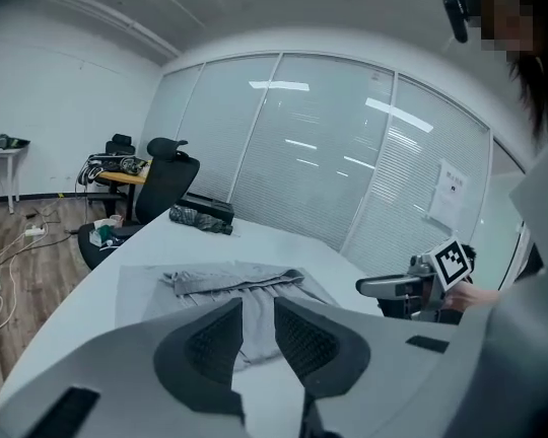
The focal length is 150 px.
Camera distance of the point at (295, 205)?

1.246 m

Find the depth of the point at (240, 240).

0.583 m

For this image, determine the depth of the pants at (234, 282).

0.308 m

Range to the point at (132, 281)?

0.199 m

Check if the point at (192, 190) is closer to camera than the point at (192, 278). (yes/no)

no

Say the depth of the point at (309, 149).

1.178 m

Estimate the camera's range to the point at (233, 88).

1.322 m

